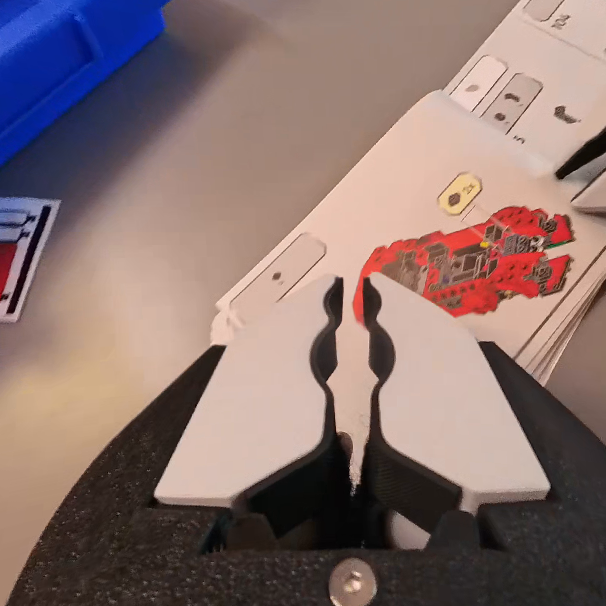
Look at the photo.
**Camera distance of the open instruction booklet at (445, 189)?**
Around 20.2 centimeters.

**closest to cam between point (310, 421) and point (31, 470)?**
Point (310, 421).

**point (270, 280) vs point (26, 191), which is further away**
Point (26, 191).

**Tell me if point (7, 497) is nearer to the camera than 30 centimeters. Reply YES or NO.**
YES.

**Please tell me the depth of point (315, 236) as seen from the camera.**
Around 20.6 centimeters.

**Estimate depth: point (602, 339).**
Around 17.1 centimeters.

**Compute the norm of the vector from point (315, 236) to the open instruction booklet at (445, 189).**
Around 7.2 centimeters.

